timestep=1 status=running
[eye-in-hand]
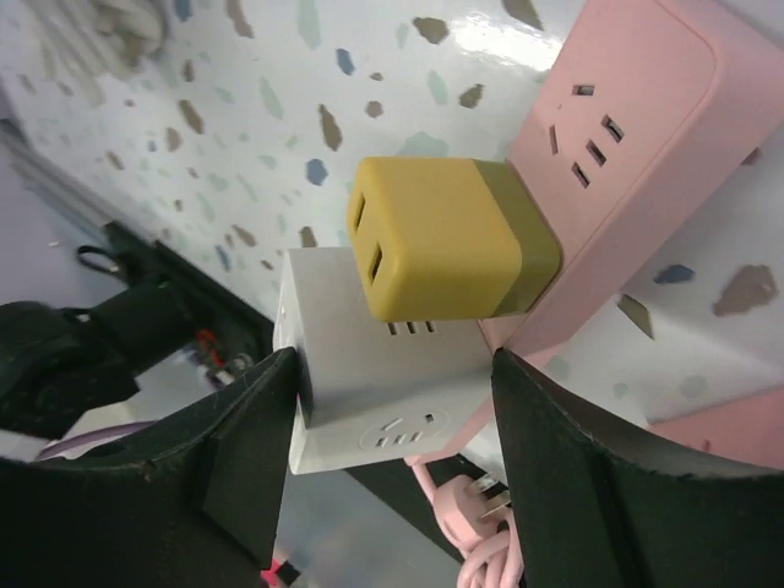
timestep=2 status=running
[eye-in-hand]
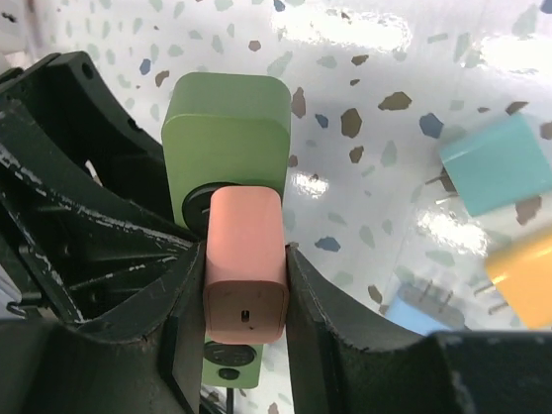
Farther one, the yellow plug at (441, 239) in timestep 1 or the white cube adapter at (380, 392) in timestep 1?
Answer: The white cube adapter
